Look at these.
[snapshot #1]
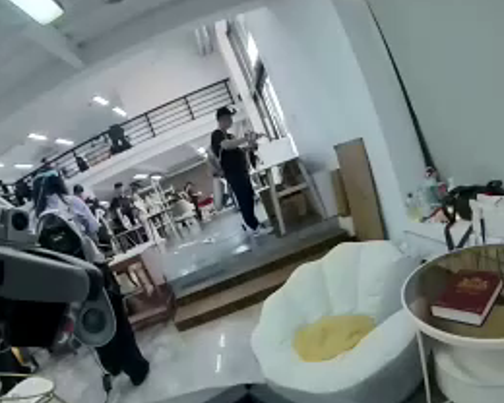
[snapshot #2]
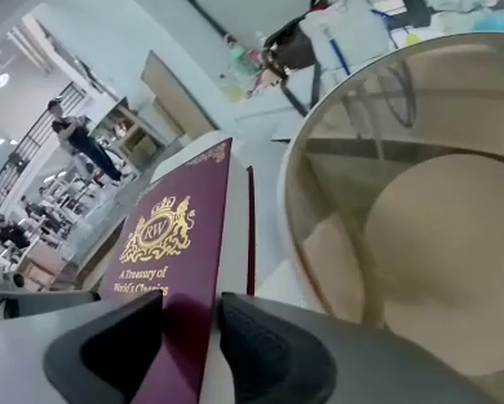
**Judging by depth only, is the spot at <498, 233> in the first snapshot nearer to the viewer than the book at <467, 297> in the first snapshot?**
no

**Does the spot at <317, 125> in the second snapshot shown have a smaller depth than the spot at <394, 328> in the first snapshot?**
yes

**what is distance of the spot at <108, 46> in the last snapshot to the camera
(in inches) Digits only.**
47.8

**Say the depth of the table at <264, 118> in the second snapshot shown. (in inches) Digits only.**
40.1

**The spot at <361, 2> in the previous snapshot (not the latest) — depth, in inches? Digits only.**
70.7

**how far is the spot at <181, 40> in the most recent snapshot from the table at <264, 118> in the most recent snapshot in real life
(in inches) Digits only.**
24.8

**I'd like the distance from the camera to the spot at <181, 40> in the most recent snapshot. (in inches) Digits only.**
32.9

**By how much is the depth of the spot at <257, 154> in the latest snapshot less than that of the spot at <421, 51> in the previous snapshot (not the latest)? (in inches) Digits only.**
40.5

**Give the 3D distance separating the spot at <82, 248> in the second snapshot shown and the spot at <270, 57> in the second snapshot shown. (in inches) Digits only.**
102.9

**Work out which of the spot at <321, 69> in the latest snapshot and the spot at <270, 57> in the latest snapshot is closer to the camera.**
spot at <321, 69> in the latest snapshot

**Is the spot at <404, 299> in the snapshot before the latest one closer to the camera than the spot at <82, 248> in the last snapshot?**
yes

